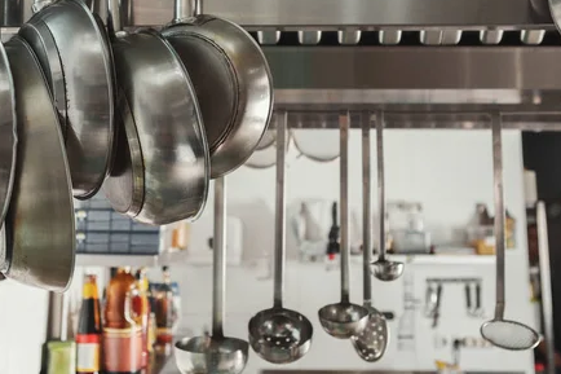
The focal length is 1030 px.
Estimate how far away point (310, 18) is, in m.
1.369
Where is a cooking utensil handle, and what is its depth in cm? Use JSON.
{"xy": [499, 215], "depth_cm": 180.2}
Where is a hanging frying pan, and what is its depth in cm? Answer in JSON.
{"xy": [153, 118], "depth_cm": 117.5}
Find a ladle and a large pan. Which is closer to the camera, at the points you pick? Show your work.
Ladle: at (281, 321), depth ≈ 196.3 cm
Large pan: at (39, 166), depth ≈ 108.7 cm
Compare the depths: 108.7 < 196.3
Closer: large pan
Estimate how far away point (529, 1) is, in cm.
134.5
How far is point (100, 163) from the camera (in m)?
1.156
